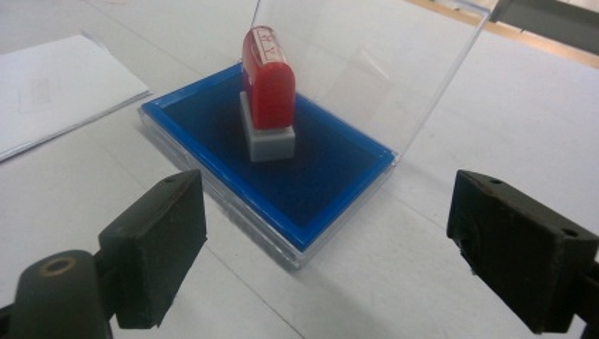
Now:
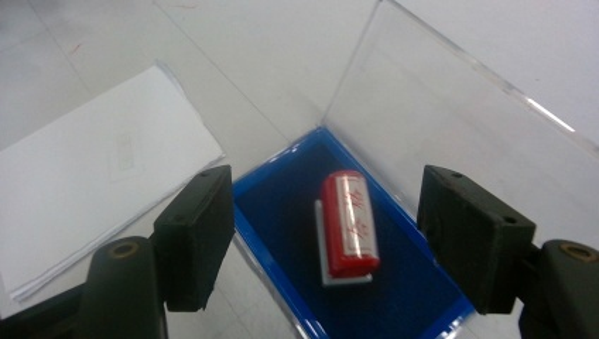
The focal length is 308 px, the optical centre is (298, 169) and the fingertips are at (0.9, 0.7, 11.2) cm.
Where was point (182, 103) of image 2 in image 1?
[107, 58]
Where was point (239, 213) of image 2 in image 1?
[165, 117]
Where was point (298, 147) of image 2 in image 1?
[219, 75]
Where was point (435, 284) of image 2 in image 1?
[353, 152]
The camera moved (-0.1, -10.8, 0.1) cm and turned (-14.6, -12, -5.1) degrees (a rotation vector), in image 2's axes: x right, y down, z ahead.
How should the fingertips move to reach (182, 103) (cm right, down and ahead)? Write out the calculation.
Same point in image 1: (107, 58)
Lens distortion: small
Corrected for the turn = (107, 58) rotated by (14.6, 12, 5.1) degrees = (182, -39)
Parallax in y = -39 - 103 = -142 px
Pixels from centre = -39 - 169 = -208 px
Depth = (focal length * move down - pixels from centre * move ahead) / parallax = (308 * (-10.8) - (-208) * 0.1) / (-142) = (-3326.4 - (-20.8)) / (-142) = -3305.6 / (-142) = 23.3 cm
Right of the camera = (x - centre x) * depth / focal length = (182 - 298) * 23.3 / 308 = -8.8 cm
Down from the camera = (y - centre y) * depth / focal length = (103 - 169) * 23.3 / 308 = -5.0 cm
From the fingertips = (right, down, depth) - fingertips = (-8.8, -5.0, 23.3) - (0.9, 0.7, 11.2) = (-9.7, -5.7, 12.1) cm
Between the fingers? no
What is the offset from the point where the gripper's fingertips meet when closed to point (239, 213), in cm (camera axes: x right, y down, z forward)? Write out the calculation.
Same point in image 1: (165, 117)
Lens distortion: small
Corrected for the turn = (165, 117) rotated by (14.6, 12, 5.1) degrees = (237, 28)
Parallax in y = 28 - 213 = -185 px
Pixels from centre = 28 - 169 = -141 px
Depth = (focal length * move down - pixels from centre * move ahead) / parallax = (308 * (-10.8) - (-141) * 0.1) / (-185) = (-3326.4 - (-14.1)) / (-185) = -3312.3 / (-185) = 17.9 cm
Right of the camera = (x - centre x) * depth / focal length = (239 - 298) * 17.9 / 308 = -3.4 cm
Down from the camera = (y - centre y) * depth / focal length = (213 - 169) * 17.9 / 308 = 2.6 cm
From the fingertips = (right, down, depth) - fingertips = (-3.4, 2.6, 17.9) - (0.9, 0.7, 11.2) = (-4.3, 1.9, 6.7) cm
Between the fingers? no
